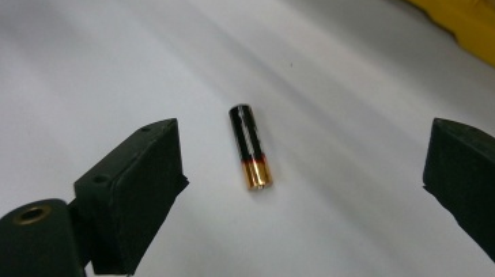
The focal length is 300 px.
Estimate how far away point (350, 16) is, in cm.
21.5
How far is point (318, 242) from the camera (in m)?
0.151
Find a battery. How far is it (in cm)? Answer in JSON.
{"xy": [254, 163], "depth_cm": 15.8}
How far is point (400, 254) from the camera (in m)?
0.147
